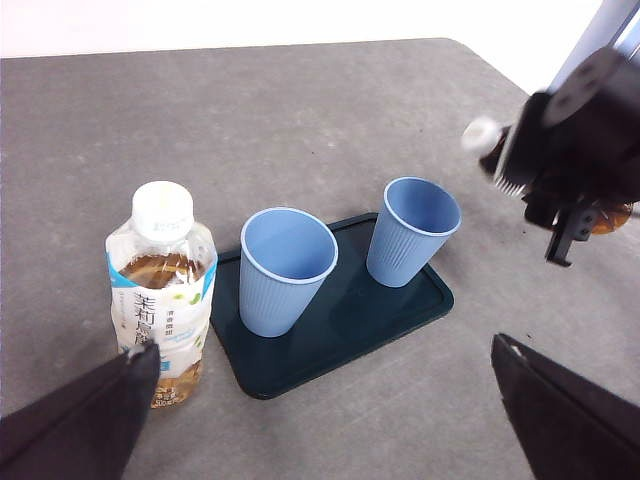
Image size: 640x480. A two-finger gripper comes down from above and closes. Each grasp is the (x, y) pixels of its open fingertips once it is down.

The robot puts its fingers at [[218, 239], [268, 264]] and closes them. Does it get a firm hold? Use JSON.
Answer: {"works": true}

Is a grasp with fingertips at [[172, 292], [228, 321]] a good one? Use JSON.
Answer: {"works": false, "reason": "misses"}

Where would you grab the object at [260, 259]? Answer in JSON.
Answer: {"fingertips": [[227, 260], [323, 301]]}

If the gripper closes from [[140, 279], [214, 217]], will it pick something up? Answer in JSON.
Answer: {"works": true}

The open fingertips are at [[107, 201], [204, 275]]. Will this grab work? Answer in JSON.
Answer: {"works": true}

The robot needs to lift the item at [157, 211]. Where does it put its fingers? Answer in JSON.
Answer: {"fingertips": [[94, 251], [226, 232]]}

